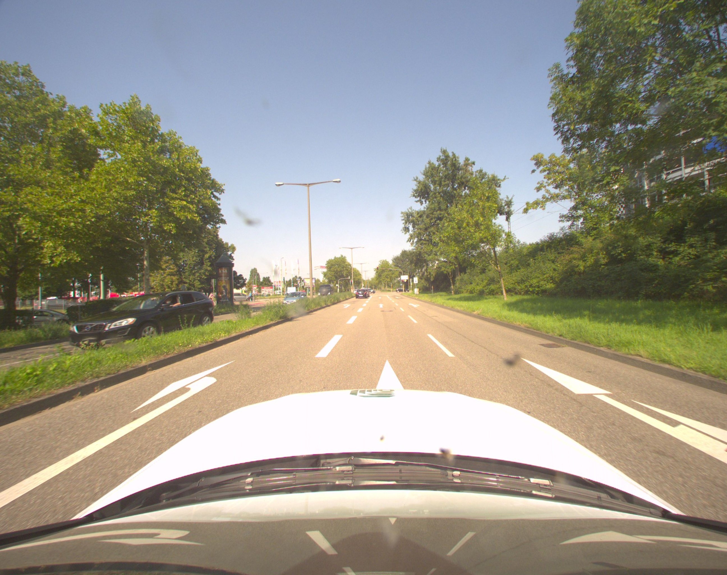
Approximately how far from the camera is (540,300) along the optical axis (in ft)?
51.1

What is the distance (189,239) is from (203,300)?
38.6ft

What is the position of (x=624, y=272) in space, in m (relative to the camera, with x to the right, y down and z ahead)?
(12.34, -0.65, 13.13)

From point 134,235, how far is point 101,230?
6135 millimetres

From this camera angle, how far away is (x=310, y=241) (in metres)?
21.7

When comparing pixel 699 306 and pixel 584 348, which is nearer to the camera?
pixel 584 348

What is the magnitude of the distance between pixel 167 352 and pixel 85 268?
23.7 metres

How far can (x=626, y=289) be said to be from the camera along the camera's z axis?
12454mm

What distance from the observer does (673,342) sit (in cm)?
570

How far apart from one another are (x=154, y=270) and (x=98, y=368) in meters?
19.8

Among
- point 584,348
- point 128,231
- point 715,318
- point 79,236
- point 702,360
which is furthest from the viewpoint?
point 128,231

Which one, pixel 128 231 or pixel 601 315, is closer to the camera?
pixel 601 315

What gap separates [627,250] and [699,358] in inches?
516

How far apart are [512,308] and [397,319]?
547 cm

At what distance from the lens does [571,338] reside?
6865 mm

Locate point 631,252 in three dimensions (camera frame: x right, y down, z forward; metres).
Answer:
(13.50, -1.67, 13.98)

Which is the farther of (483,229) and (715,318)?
(483,229)

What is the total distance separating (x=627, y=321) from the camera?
25.5ft

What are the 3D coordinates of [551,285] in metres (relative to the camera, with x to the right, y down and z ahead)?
(11.97, 0.01, 17.81)

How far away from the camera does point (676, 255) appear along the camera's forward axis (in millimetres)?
12443

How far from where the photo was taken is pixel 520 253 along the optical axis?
3027 cm

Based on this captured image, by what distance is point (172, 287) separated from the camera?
63767mm

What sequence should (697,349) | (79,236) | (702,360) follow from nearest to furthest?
(702,360)
(697,349)
(79,236)
